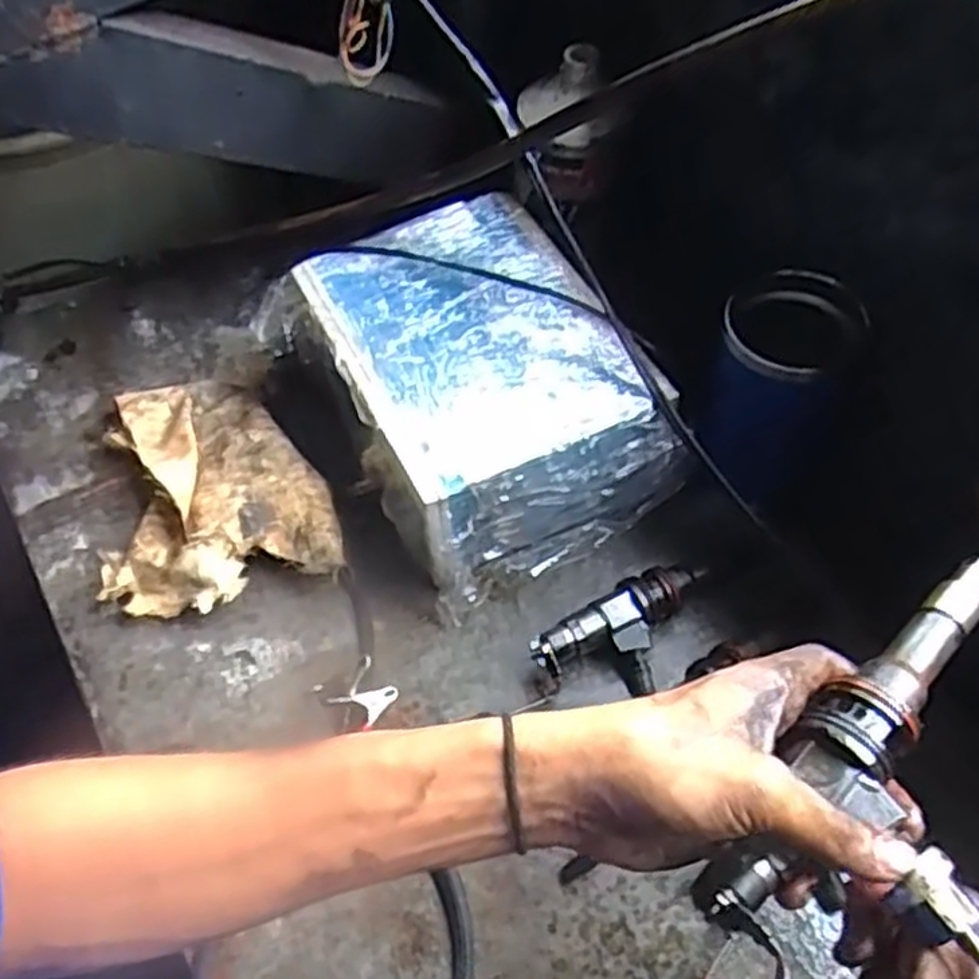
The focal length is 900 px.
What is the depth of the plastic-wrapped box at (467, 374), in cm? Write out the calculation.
Opposite edges: (404, 222), (571, 560)
Physical size ≈ 28.7 cm
Size in the image = sqrt((571 - 404)^2 + (560 - 222)^2) = 377 px
Depth = focal length * physical size / size in the image = 900 * 28.7 / 377 = 68.5 cm
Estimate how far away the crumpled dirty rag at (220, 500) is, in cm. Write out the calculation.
Opposite edges: (100, 557), (345, 557)
Physical size ≈ 19.2 cm
Size in the image = 345 - 100 = 245 px
Depth = focal length * physical size / size in the image = 900 * 19.2 / 245 = 70.5 cm
